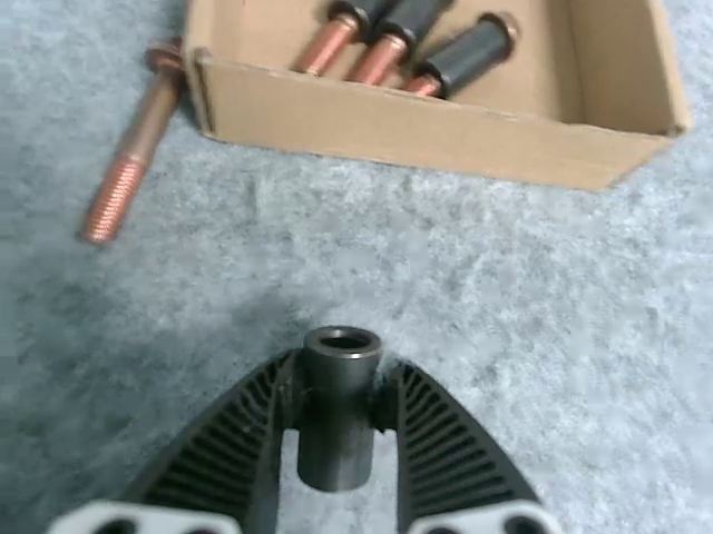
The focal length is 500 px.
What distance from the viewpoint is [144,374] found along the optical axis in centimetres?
14.0

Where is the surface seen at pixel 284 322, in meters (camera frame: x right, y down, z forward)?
(-0.026, 0.017, 0.152)

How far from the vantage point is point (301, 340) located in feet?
0.494

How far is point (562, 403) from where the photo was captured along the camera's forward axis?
0.526 feet

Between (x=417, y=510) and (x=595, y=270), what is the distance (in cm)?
13.2

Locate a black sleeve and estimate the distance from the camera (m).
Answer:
[337,406], 0.112 m

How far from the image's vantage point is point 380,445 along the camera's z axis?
14.5 centimetres

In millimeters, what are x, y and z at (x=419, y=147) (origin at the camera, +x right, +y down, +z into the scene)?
(17, -41, 171)

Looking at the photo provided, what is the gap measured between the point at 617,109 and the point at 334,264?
0.406 ft

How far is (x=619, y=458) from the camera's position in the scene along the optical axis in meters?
0.158

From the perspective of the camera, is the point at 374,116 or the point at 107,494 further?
the point at 374,116

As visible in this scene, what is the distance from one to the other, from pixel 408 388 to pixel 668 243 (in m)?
0.139

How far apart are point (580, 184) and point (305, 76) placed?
0.368 ft

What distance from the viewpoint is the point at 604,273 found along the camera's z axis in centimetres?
18.2

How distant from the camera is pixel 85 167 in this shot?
0.524 ft

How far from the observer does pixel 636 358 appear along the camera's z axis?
6.75 inches

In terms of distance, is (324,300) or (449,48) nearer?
(324,300)

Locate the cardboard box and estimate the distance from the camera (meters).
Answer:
(423,124), 0.158 meters

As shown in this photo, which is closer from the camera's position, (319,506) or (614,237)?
(319,506)
